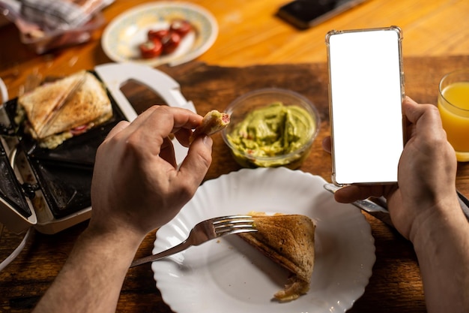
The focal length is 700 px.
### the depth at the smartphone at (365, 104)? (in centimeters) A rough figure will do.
73 cm

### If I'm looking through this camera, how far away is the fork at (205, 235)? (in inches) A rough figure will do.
29 in

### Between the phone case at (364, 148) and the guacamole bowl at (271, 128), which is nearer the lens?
The phone case

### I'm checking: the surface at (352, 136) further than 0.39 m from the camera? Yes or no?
Yes

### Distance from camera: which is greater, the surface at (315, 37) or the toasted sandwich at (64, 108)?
The surface at (315, 37)

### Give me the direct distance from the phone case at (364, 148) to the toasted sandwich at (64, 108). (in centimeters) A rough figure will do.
39 cm

